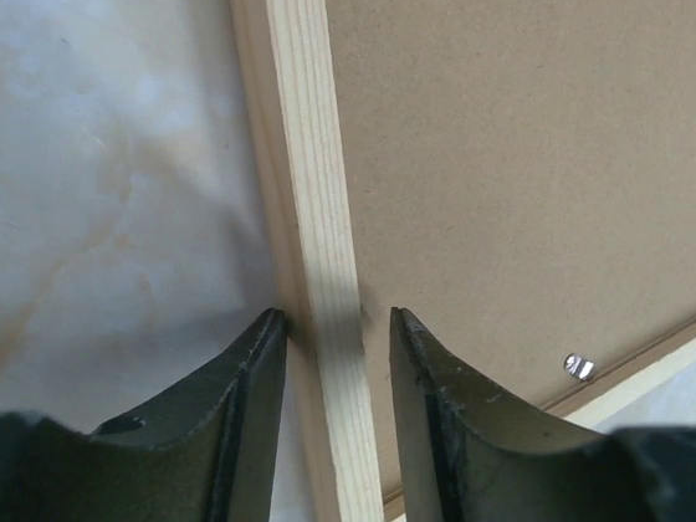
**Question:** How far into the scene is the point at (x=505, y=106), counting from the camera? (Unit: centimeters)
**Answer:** 16.9 cm

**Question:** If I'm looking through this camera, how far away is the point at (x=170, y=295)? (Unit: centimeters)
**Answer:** 13.5 cm

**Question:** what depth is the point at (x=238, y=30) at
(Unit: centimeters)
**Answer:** 12.5 cm

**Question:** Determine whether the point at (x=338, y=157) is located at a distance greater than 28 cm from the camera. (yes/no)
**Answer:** No

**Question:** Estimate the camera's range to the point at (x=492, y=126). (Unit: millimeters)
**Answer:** 169 mm

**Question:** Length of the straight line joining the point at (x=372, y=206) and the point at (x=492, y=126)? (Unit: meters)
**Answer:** 0.049 m

